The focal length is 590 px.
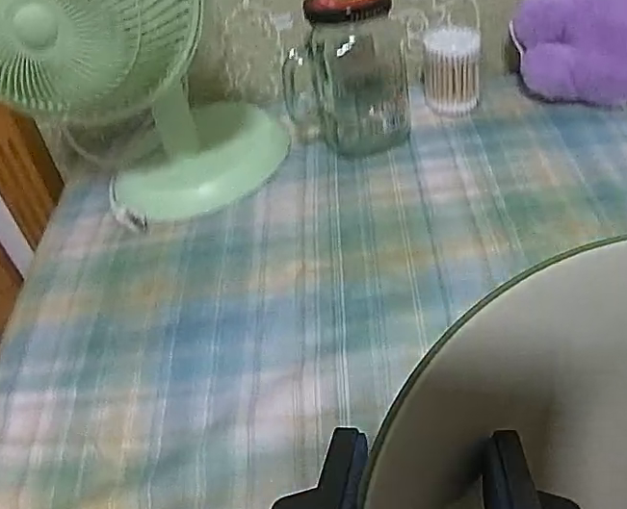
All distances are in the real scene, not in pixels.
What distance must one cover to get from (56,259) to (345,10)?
0.320m

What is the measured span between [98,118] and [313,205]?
0.610 ft

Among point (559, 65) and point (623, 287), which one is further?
point (559, 65)

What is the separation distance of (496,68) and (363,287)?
0.335 metres

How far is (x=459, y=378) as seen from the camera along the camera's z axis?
10.7cm

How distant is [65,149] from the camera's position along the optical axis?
0.653m

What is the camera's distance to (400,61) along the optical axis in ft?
1.536

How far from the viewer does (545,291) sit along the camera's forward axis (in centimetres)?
11.1

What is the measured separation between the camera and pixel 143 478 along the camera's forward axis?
12.74 inches

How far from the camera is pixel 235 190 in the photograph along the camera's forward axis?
0.500 metres

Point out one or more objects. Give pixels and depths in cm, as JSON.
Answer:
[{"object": "green desk fan", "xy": [79, 54], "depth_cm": 35.6}, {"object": "cotton swab tub", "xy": [452, 70], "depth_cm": 51.0}, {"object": "checked tablecloth", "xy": [243, 294], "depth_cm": 41.8}, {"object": "dark lid", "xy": [348, 5], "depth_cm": 42.9}, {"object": "purple plush toy", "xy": [618, 44], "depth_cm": 47.6}]

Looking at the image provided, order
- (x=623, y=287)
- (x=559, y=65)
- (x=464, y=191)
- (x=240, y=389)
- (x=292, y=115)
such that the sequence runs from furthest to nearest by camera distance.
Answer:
(x=292, y=115), (x=559, y=65), (x=464, y=191), (x=240, y=389), (x=623, y=287)

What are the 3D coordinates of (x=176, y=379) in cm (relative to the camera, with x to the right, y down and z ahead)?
(-9.1, 8.0, 37.4)

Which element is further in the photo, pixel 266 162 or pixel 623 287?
pixel 266 162

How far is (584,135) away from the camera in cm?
48.6

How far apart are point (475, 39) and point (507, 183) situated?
5.95 inches

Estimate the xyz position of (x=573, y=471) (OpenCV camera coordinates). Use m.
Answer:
(0.059, 0.051, 0.121)

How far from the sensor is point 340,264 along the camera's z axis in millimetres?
422
